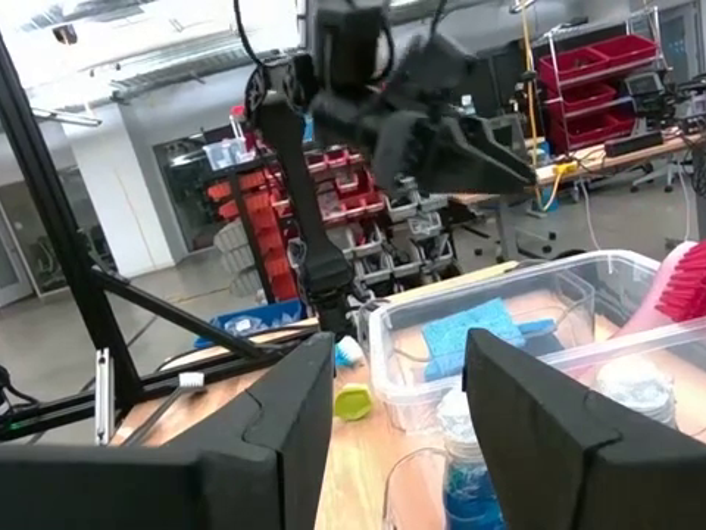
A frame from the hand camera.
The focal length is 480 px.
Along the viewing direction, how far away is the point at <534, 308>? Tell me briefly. The z-distance from the camera to the point at <534, 308> is 49.8 centimetres.
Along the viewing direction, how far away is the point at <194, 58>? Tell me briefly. The z-distance from the camera to the point at <194, 58> is 492.3 centimetres.
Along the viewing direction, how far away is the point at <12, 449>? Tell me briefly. The z-distance from the camera to the point at <12, 449> is 3.5 centimetres.
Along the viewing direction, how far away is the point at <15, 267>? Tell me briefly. The z-distance from the camera to the point at <15, 267> is 510.5 centimetres.
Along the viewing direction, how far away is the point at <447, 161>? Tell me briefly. The z-distance from the camera to the point at <447, 161> is 37.0 centimetres.
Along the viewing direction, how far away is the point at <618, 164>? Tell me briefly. The z-distance from the camera to the point at <618, 164> is 231.7 centimetres.
